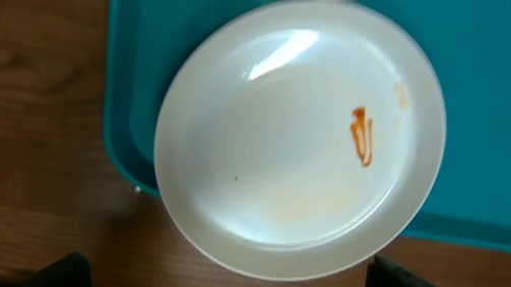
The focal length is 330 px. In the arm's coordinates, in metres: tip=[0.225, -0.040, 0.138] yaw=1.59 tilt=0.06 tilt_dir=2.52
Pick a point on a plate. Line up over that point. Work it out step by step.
Plate: at (301, 134)
Going straight down, the gripper lands at: (220, 119)
Offset right in the picture ≈ 0.057 m
Offset up in the picture ≈ -0.011 m
Picture right, in the arm's axes = (cos(yaw), sin(yaw)) = (cos(1.59), sin(1.59)) = (-0.019, 1.000)
Picture up, in the arm's axes = (-sin(yaw), cos(yaw)) = (-1.000, -0.019)
Move = offset right × picture right + offset up × picture up = 0.057 × (-0.019, 1.000) + (-0.011) × (-1.000, -0.019) = (0.010, 0.057) m
Goal = tip + move = (0.225, -0.040) + (0.010, 0.057) = (0.235, 0.017) m
Distance to move = √(0.010² + 0.057²) = 0.058 m
Already lined up (within 0.02 m)? 0.058 ≥ 0.02, so no
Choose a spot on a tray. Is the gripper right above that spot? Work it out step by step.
Tray: at (471, 11)
Going straight down, the gripper lands at: (220, 119)
Offset right in the picture ≈ 0.157 m
Offset up in the picture ≈ 0.071 m
Picture right, in the arm's axes = (cos(yaw), sin(yaw)) = (cos(1.59), sin(1.59)) = (-0.019, 1.000)
Picture up, in the arm's axes = (-sin(yaw), cos(yaw)) = (-1.000, -0.019)
Move = offset right × picture right + offset up × picture up = 0.157 × (-0.019, 1.000) + 0.071 × (-1.000, -0.019) = (-0.074, 0.156) m
Goal = tip + move = (0.225, -0.040) + (-0.074, 0.156) = (0.151, 0.116) m
Distance to move = √((-0.074)² + 0.156²) = 0.173 m
Lined up (within 0.02 m)? 0.173 ≥ 0.02, so no
